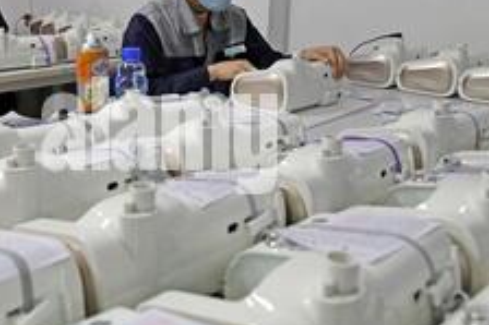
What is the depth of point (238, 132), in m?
1.429
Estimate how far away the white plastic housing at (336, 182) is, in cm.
128.2
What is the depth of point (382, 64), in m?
2.699
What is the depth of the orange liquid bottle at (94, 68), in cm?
225.6
